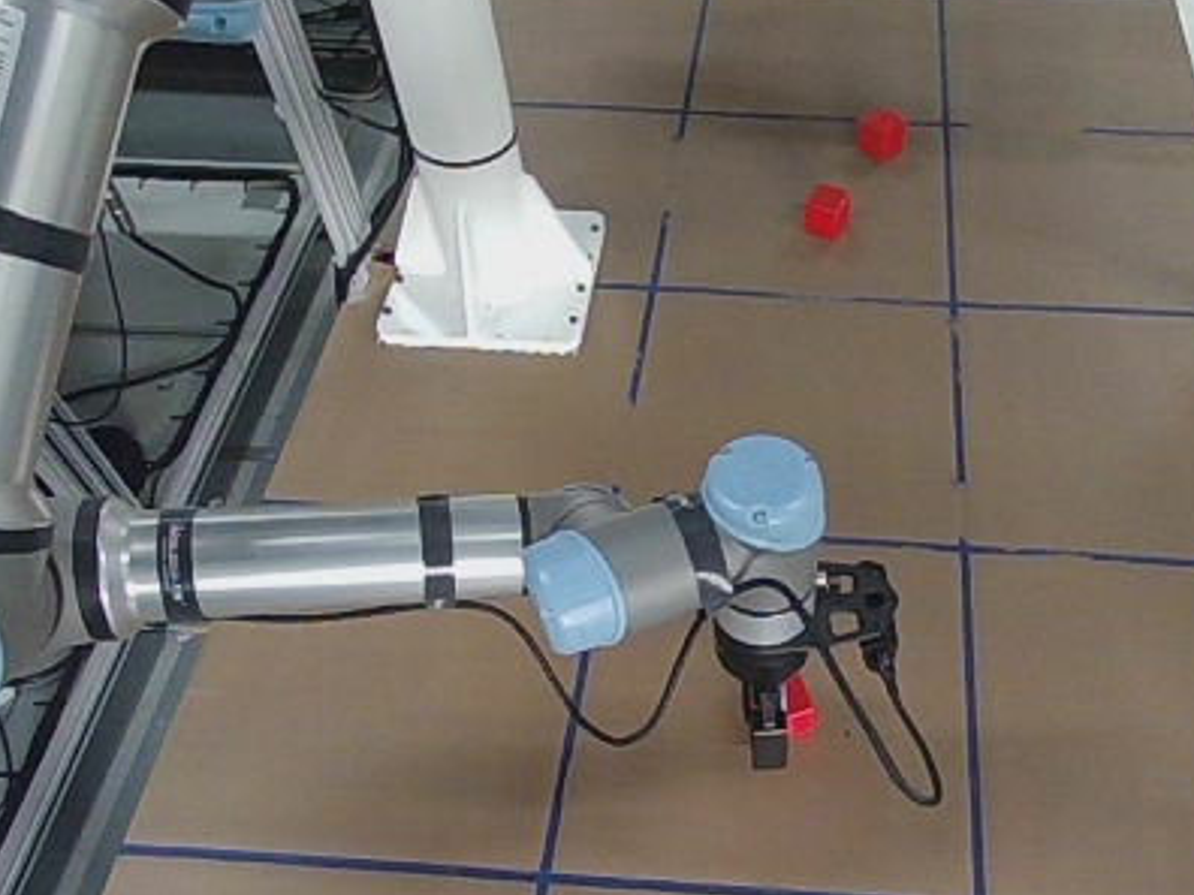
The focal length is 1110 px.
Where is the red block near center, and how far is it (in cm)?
(827, 209), 151.8 cm
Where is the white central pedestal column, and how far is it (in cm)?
(483, 260), 137.4 cm
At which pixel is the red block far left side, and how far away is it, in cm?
(881, 131), 162.0 cm
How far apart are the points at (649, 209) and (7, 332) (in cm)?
112.0
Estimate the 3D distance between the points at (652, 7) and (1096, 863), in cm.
157.4
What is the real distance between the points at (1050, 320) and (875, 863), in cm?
78.1
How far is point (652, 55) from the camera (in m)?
1.803
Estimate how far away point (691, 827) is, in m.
1.055
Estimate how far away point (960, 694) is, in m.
1.133
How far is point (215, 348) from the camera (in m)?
2.442
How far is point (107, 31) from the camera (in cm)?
54.6
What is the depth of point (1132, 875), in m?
1.030
